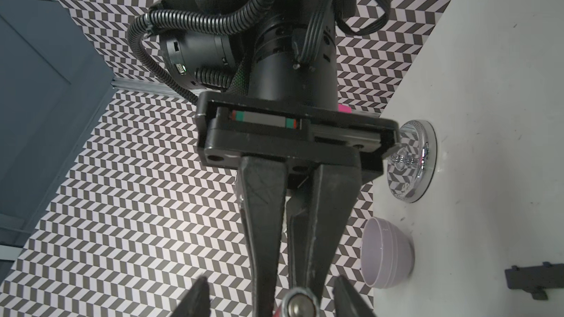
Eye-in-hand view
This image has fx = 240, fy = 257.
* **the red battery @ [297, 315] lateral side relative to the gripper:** Right.
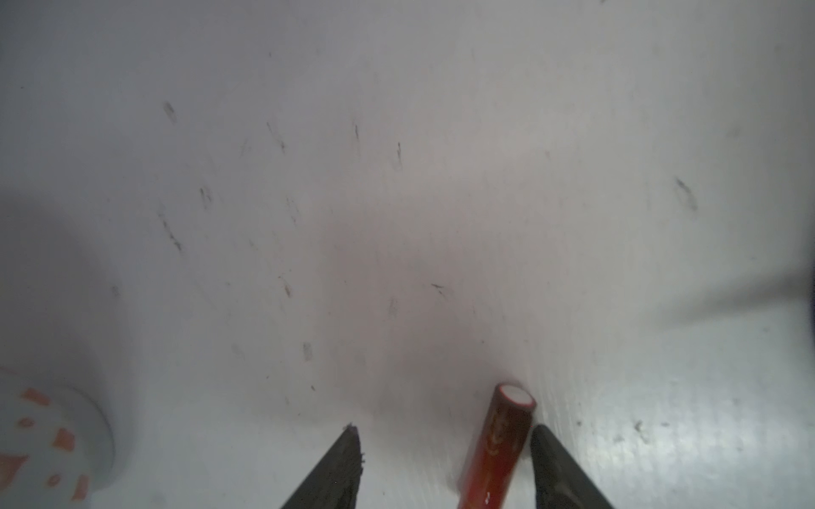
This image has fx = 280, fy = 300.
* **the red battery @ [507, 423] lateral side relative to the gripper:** Right.
